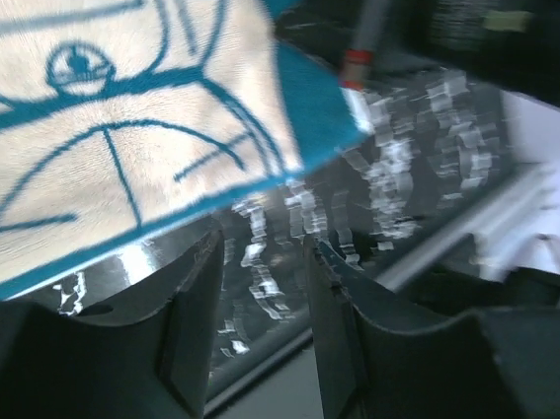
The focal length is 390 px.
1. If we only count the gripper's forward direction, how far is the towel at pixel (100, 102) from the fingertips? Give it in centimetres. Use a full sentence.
Along the gripper's pointing direction, the towel at pixel (100, 102) lies ahead of the fingertips by 12.3cm.
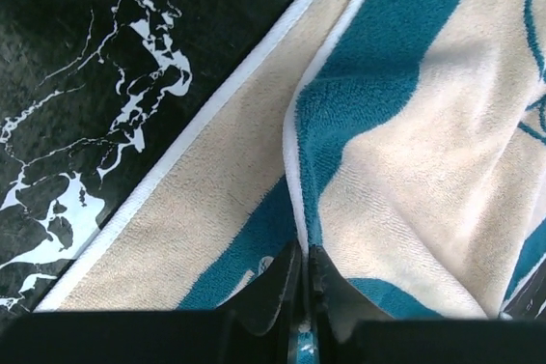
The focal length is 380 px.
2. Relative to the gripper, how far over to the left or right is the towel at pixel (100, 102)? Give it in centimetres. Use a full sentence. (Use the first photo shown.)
I need to move sideways to line up with the towel at pixel (100, 102), and the move is 10.8cm to the left.
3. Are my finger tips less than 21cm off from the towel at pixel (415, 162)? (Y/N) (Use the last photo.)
Y
